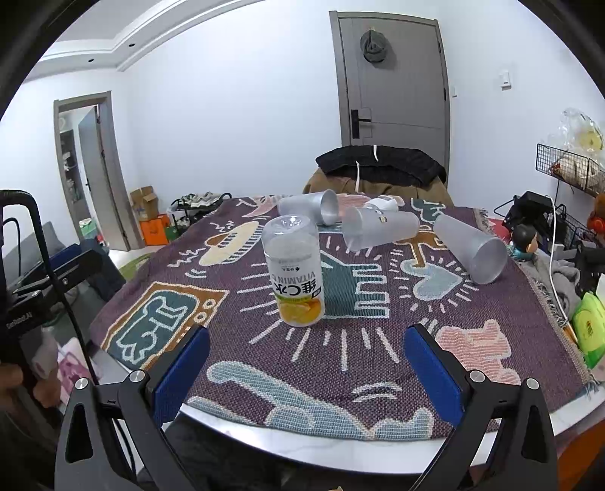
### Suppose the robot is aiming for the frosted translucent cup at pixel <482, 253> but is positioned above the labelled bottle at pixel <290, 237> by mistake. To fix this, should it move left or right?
Right.

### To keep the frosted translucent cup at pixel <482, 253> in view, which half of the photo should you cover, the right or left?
Left.

